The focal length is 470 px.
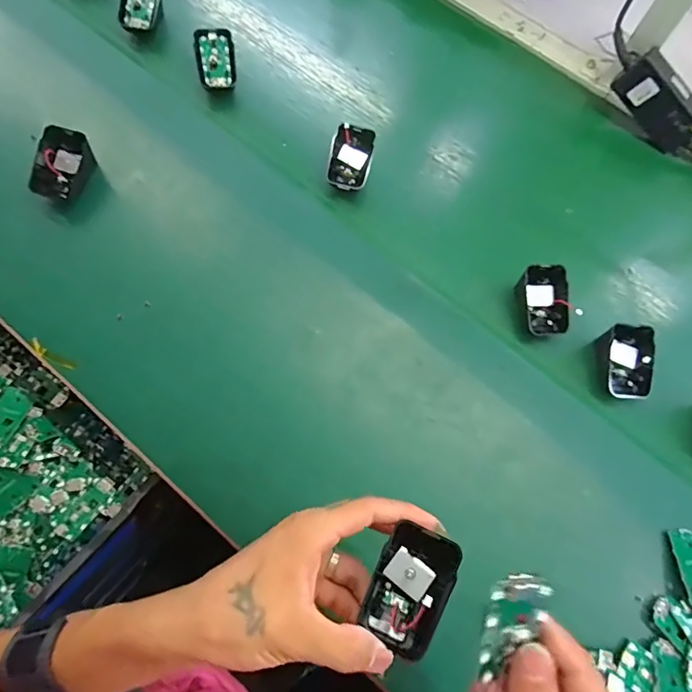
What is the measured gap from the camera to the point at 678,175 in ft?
1.993

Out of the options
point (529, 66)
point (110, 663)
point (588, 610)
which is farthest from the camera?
point (529, 66)

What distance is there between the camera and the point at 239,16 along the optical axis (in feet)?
1.966

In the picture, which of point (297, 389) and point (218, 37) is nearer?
point (297, 389)

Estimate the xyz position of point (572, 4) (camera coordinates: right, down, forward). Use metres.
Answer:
(0.337, -0.509, 0.694)

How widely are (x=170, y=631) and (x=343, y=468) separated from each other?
0.205 m

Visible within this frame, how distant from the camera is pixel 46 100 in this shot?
0.491 m

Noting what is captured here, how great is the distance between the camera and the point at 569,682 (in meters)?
0.224

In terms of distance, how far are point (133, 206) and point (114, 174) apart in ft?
0.139

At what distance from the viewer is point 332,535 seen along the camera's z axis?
0.872 ft

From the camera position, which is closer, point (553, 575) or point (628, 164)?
point (553, 575)

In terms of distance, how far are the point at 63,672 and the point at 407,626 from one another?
19.4cm

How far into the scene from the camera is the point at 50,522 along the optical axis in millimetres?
454

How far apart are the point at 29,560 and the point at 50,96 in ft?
1.554

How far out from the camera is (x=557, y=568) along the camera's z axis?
1.292ft

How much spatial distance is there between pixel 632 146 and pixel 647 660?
0.593 meters

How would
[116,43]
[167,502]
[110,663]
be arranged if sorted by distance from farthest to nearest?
[116,43]
[167,502]
[110,663]

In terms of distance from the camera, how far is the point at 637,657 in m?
0.367

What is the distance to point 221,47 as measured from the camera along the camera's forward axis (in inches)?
21.04

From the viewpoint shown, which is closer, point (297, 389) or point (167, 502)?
point (297, 389)

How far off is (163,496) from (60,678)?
24.0 centimetres

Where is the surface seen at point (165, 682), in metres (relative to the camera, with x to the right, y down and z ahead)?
(-0.178, 0.333, 0.460)

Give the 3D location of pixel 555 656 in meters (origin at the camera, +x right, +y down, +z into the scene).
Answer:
(0.103, 0.153, 0.229)
